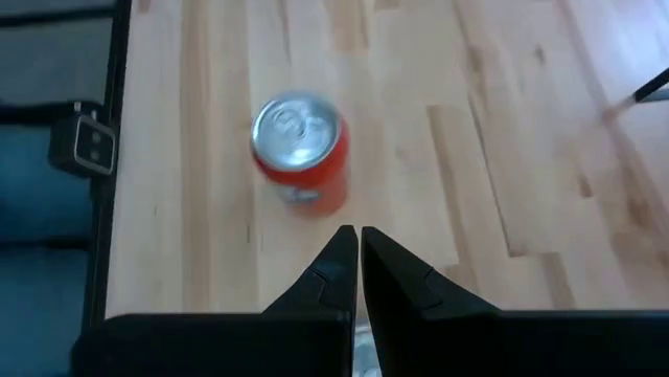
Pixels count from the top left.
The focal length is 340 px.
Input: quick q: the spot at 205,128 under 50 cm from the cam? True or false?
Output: True.
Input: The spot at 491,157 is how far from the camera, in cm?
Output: 31.9 cm.
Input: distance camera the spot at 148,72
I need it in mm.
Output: 372 mm.
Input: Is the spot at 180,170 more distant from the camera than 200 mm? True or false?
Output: True.
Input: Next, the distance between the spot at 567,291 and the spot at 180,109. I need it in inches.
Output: 15.8 in.
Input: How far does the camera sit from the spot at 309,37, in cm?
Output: 37.1 cm.
